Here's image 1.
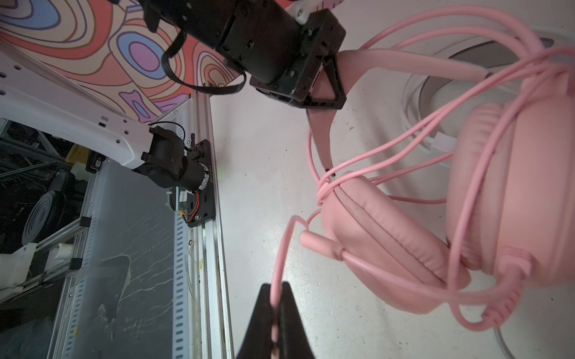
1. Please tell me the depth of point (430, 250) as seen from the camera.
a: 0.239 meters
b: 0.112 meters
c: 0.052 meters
b
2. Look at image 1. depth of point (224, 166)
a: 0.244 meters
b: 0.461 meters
b
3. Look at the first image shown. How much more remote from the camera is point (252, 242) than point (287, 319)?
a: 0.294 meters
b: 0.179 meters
a
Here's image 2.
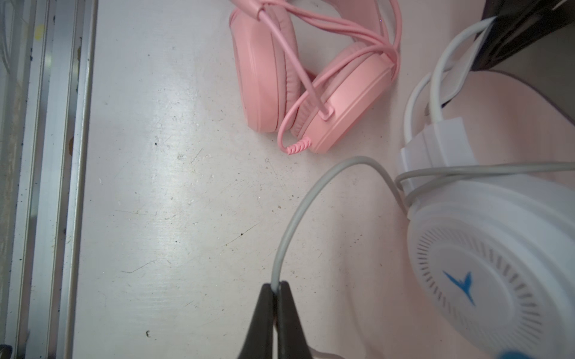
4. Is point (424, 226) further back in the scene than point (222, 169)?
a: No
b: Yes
a
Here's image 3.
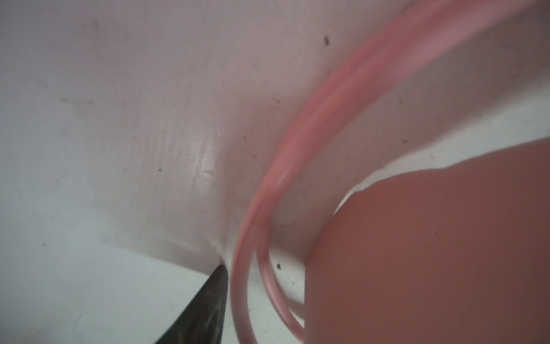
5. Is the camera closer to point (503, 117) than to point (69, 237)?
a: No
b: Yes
b
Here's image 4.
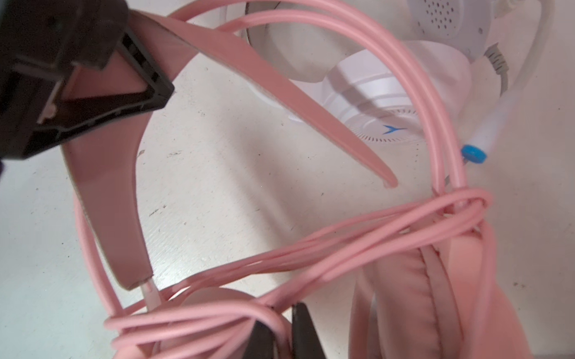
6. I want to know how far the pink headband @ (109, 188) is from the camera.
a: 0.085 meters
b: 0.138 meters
b
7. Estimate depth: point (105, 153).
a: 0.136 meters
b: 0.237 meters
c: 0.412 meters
a
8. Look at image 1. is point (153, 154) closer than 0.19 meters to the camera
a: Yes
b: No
b
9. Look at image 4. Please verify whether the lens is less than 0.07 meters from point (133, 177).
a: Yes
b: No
b
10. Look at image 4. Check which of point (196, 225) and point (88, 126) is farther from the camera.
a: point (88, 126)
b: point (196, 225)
b
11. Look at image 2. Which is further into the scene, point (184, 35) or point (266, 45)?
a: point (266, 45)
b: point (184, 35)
b
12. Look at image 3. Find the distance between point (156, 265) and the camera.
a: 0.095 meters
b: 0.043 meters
a
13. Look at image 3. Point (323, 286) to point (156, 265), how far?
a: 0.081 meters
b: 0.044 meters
a
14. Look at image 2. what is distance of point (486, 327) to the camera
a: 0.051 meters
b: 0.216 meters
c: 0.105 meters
c
